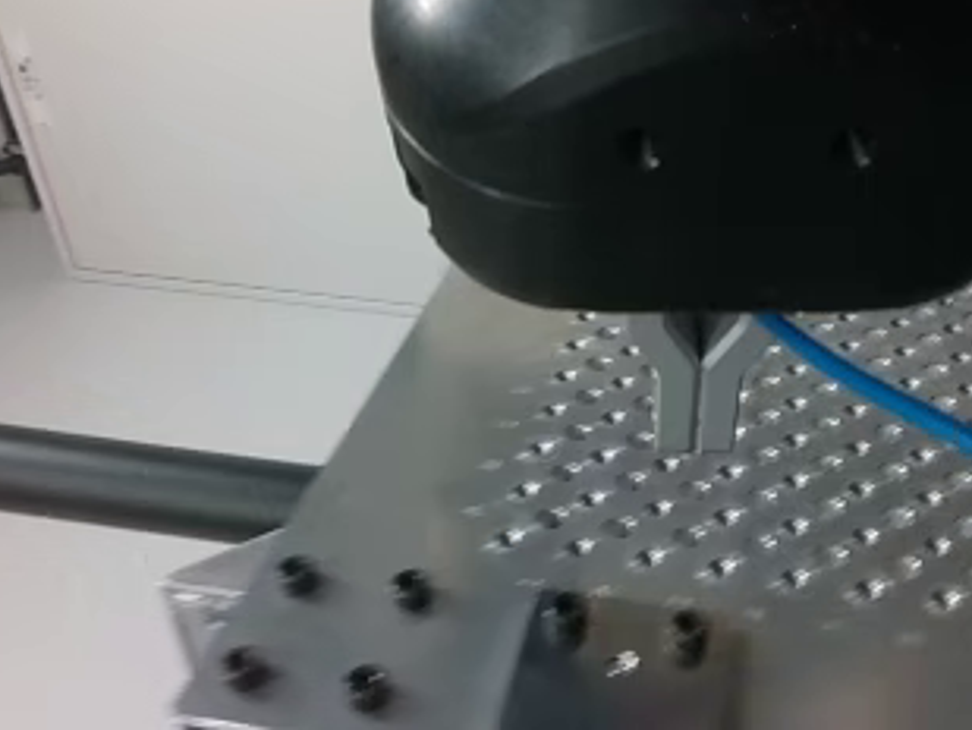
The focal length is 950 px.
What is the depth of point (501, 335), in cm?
35.2
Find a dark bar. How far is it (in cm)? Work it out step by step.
Pixel: (162, 489)
Opposite edges: (121, 527), (131, 446)
Apparent size = √((131 − 121)² + (527 − 446)²) = 82 px
Actual size ≈ 2.8 cm
Distance from the camera = focal length × actual size / apparent size = 950 × 2.8 / 82 = 32.4 cm
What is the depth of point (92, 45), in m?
1.386
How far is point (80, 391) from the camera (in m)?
1.378
